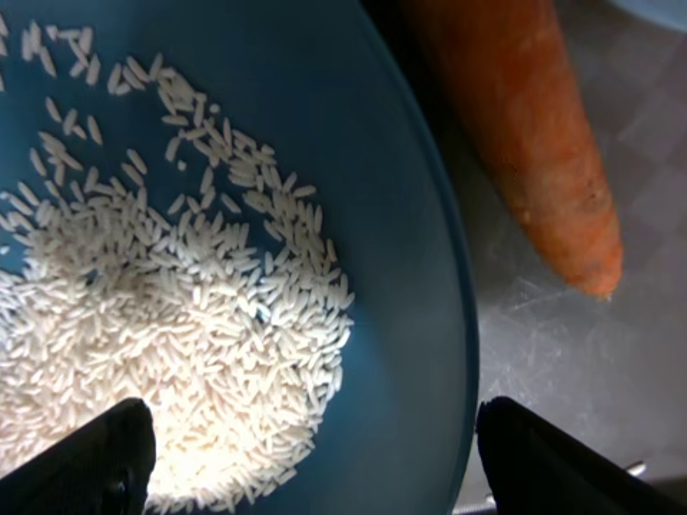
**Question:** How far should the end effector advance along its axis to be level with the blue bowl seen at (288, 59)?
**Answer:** The fingertips would draw even with the blue bowl seen at (288, 59) after a forward move of 1.5 in.

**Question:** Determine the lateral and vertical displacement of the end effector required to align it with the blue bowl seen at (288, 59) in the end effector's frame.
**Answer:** To line the gripper up with the blue bowl seen at (288, 59) in its own frame, it should move 0.2 in left and 2.6 in up.

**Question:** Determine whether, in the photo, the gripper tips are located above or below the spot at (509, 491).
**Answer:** The gripper tips appear above the spot at (509, 491) in the photo.

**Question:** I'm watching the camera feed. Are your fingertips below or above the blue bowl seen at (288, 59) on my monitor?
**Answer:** The fingertips appear below the blue bowl seen at (288, 59) in the picture.

